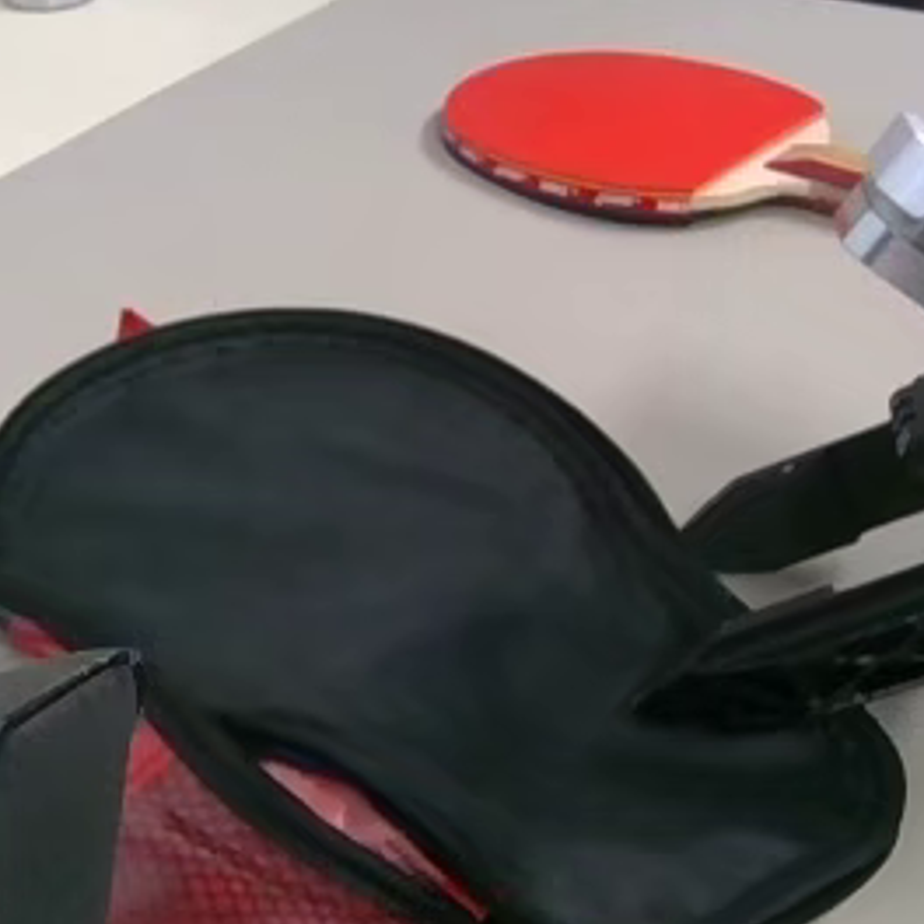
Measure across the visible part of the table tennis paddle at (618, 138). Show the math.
Physical size ~ 16.3 cm
Endpoints: (446, 138), (827, 138)
Size in the image = 827 - 446 = 381 px
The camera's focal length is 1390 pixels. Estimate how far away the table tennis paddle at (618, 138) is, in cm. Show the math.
Depth = focal length * physical size / size in the image = 1390 * 16.3 / 381 = 59.5 cm
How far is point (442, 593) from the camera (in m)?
0.375
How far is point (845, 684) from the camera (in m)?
0.316
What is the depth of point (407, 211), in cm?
57.1
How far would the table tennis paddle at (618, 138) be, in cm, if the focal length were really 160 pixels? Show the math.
Depth = focal length * physical size / size in the image = 160 * 16.3 / 381 = 6.8 cm
